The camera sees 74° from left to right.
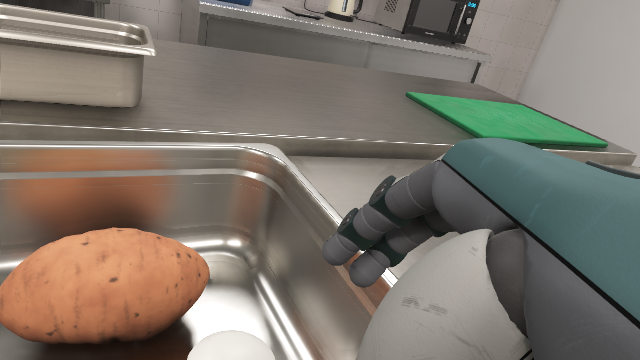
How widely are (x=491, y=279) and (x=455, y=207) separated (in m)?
0.033

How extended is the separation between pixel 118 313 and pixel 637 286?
288 millimetres

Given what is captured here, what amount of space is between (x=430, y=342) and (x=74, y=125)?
595 mm

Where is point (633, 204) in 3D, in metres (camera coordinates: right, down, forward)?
(0.047, 0.004, 0.064)

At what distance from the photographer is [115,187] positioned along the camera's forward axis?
374mm

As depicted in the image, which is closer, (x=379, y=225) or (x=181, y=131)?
(x=379, y=225)

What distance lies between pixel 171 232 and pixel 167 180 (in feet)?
0.182

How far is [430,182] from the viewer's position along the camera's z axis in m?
0.142

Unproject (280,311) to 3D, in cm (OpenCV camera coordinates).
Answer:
(-3.5, 11.5, 37.6)

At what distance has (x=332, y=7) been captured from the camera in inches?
99.67

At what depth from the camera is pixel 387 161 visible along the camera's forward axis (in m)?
0.770

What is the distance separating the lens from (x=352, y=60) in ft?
7.681

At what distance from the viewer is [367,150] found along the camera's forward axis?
30.20 inches

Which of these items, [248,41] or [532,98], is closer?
[248,41]

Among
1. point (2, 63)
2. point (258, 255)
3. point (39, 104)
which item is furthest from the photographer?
point (39, 104)

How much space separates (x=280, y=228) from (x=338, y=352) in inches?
5.06

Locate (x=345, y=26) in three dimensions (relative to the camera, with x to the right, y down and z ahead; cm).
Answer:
(13.6, -82.0, 228.9)

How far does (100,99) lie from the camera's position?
24.39 inches

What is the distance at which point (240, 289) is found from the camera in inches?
15.48

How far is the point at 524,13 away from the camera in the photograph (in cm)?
346.7

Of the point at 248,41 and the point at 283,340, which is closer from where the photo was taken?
the point at 283,340

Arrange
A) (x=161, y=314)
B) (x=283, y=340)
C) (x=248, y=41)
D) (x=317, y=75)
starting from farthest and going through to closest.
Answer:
(x=248, y=41), (x=317, y=75), (x=283, y=340), (x=161, y=314)

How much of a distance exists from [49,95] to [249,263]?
0.398 m
